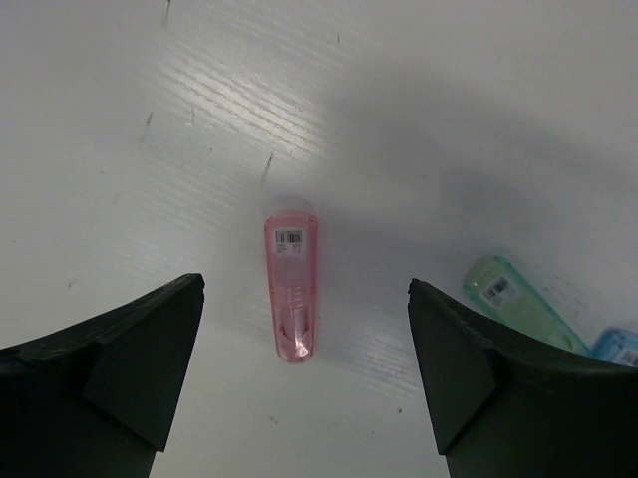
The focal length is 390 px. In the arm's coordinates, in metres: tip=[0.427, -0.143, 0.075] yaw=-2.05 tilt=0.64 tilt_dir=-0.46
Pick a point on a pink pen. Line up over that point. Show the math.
Pink pen: pixel (291, 300)
Where the gripper would land: (308, 252)
Offset right in the picture: about -0.009 m
Offset up in the picture: about -0.027 m
Picture right, in the arm's axes = (cos(yaw), sin(yaw)) = (cos(-2.05), sin(-2.05)) = (-0.461, -0.887)
Picture up, in the arm's axes = (-sin(yaw), cos(yaw)) = (0.887, -0.461)
Move = offset right * picture right + offset up * picture up = -0.009 * (-0.461, -0.887) + (-0.027) * (0.887, -0.461) = (-0.020, 0.020) m
Goal = tip + move = (0.427, -0.143) + (-0.020, 0.020) = (0.407, -0.123) m
Length of the move = sqrt((-0.020)^2 + 0.020^2) = 0.028 m
Already lined up (within 0.02 m)? 0.028 >= 0.02, so no
